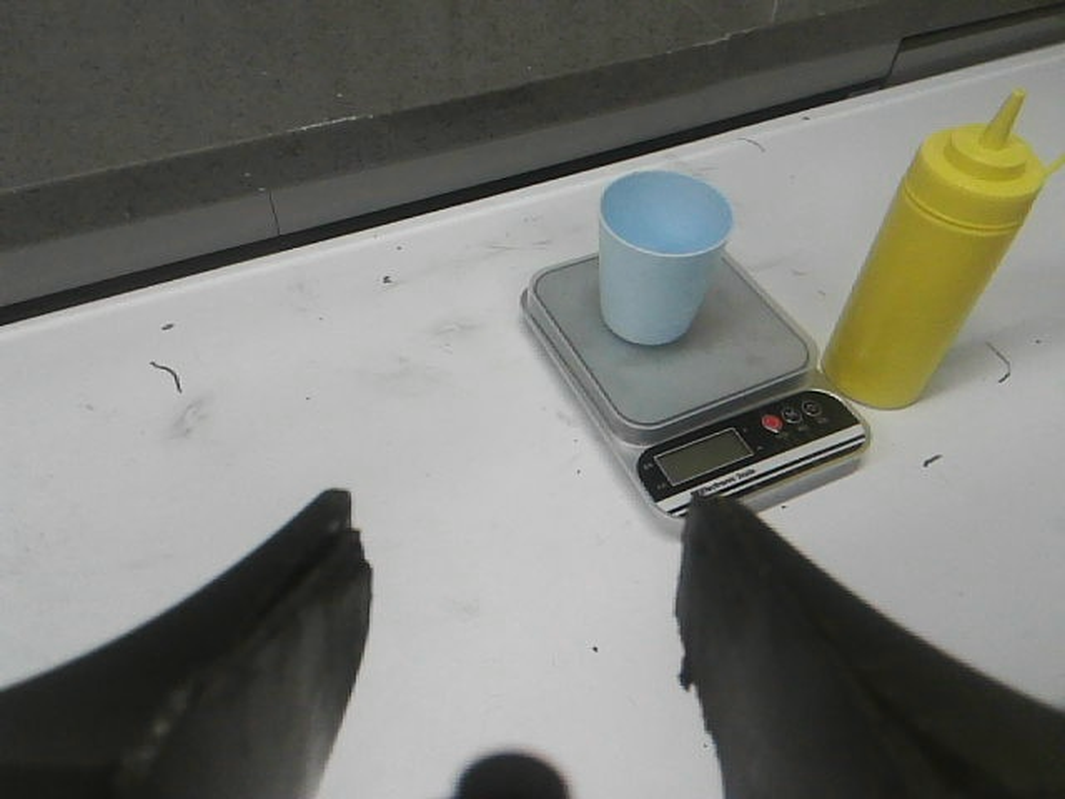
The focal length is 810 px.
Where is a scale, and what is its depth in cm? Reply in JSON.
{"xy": [726, 408], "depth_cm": 47.5}
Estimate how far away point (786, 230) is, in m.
0.638
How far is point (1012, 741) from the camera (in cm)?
6.4
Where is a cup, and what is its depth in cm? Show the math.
Position in the image: (663, 220)
Opposite edges: (665, 172), (665, 343)
Size in the image = 343 - 172 = 171 px
Physical size ≈ 10.0 cm
Depth = focal length * physical size / size in the image = 810 * 10.0 / 171 = 47.4 cm
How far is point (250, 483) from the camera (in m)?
0.463
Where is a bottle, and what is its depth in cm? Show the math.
Position in the image: (967, 192)
Opposite edges: (887, 213), (990, 277)
Size in the image = sqrt((990 - 887)^2 + (277 - 213)^2) = 121 px
Physical size ≈ 6.4 cm
Depth = focal length * physical size / size in the image = 810 * 6.4 / 121 = 42.8 cm
